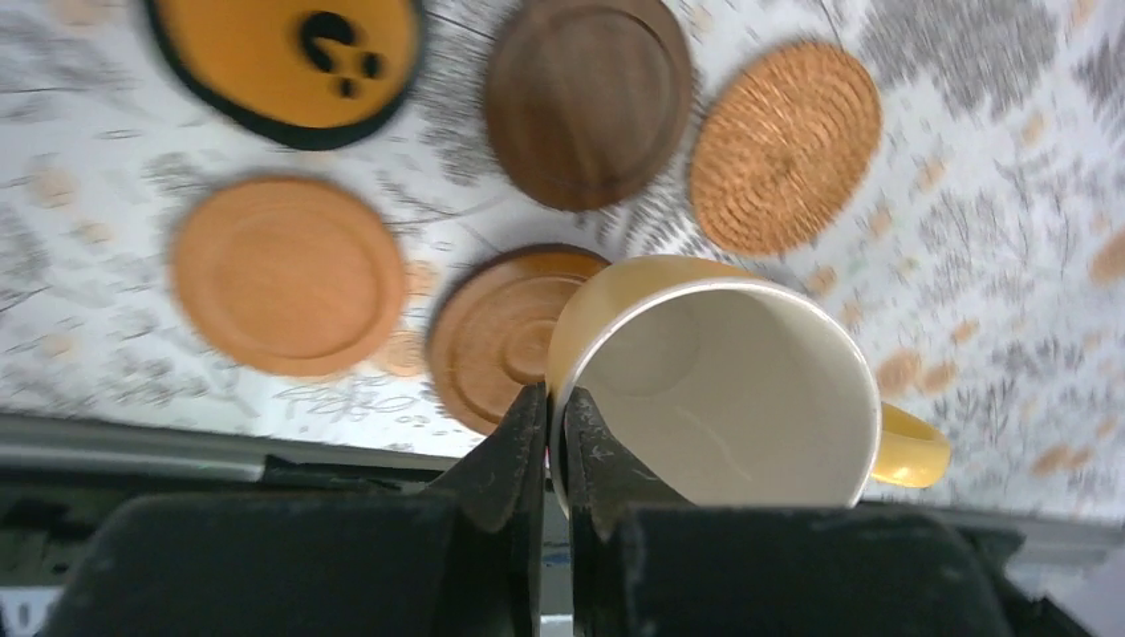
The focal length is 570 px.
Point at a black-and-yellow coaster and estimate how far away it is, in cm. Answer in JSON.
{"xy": [303, 65], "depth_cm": 19.7}
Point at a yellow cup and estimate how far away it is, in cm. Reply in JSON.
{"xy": [725, 374], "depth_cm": 18.6}
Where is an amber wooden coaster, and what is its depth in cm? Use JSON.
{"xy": [287, 264], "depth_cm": 22.9}
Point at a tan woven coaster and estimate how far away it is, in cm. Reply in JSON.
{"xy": [787, 145], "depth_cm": 26.2}
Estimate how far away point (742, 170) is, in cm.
26.3
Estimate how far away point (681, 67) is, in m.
0.230
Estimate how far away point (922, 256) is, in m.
0.331
